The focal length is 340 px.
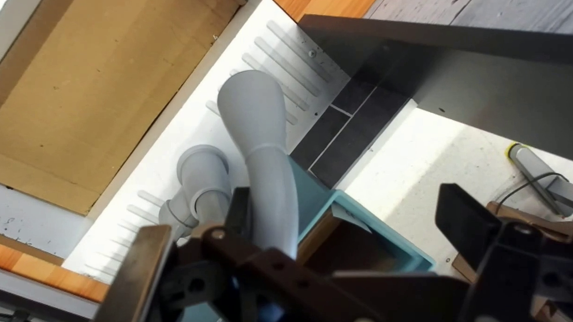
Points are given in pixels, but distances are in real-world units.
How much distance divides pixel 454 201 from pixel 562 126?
5.5 centimetres

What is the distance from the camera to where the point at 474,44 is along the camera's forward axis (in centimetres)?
13.8

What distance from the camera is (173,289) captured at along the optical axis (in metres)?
0.108

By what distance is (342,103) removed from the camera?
33.8 centimetres

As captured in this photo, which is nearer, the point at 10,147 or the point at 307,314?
the point at 307,314

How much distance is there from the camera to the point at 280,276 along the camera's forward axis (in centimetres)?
8.6

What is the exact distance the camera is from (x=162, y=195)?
349 millimetres

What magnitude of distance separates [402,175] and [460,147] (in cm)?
25.3

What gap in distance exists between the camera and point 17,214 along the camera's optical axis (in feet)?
1.187

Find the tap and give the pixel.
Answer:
(270,178)

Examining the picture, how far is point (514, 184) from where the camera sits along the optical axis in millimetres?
1451

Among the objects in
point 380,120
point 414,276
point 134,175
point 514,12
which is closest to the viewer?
point 414,276

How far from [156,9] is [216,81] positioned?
12.8 centimetres

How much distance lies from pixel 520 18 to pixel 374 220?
0.139 meters

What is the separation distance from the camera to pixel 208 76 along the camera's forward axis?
31.5cm

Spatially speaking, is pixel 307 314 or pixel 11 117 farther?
pixel 11 117

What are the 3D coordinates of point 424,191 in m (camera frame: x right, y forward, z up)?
(0.522, 1.297, -0.115)

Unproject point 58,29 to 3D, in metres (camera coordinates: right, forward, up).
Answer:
(-0.231, 0.347, 0.133)
